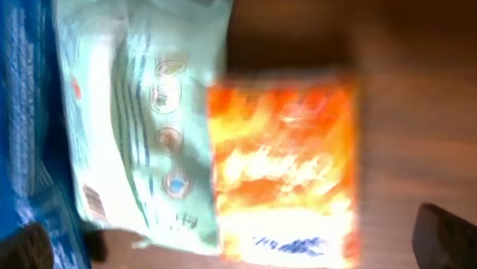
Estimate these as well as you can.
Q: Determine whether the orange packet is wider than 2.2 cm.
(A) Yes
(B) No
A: (A)
